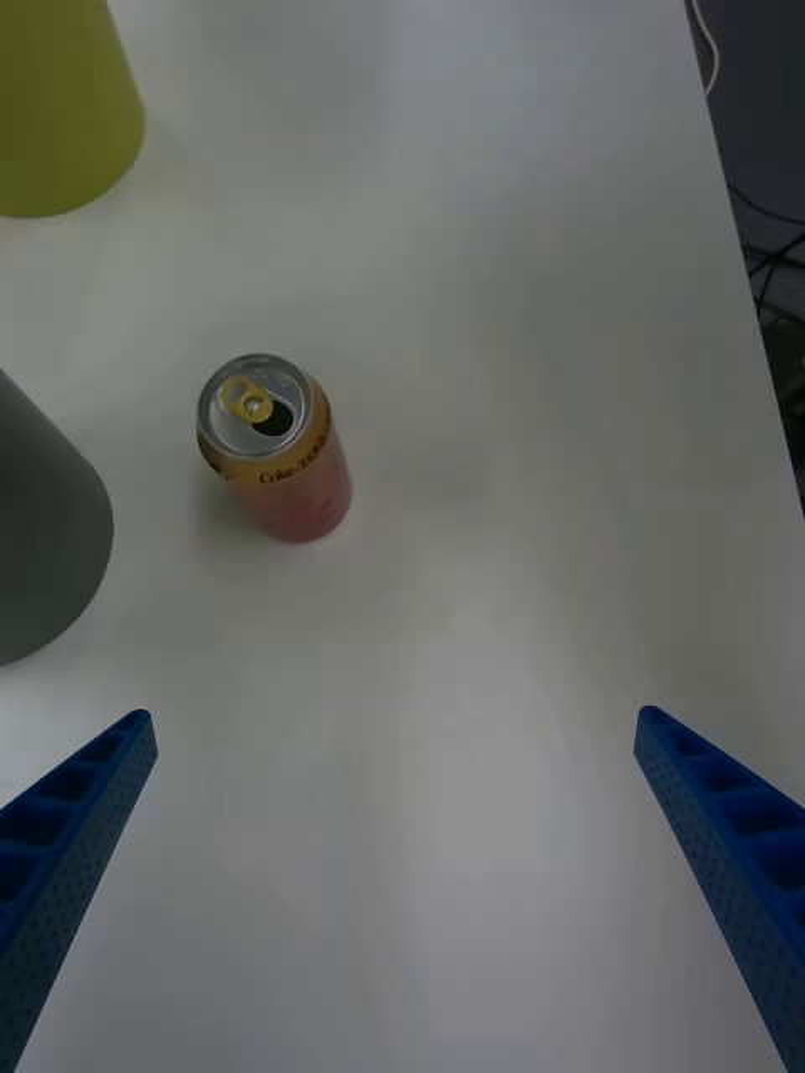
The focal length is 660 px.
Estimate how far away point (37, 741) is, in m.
0.390
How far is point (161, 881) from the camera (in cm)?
36.8
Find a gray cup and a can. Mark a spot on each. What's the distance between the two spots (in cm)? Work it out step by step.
Gray cup: at (54, 520), depth ≈ 34.9 cm
Can: at (277, 441), depth ≈ 30.0 cm
Difference in the image plane ≈ 13.3 cm
Depth difference = 34.9 - 30.0 = 4.9 cm
Total distance = sqrt(difference in the image plane^2 + depth difference^2) = sqrt(13.3^2 + 4.9^2) = 14.2 cm
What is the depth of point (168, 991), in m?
0.353
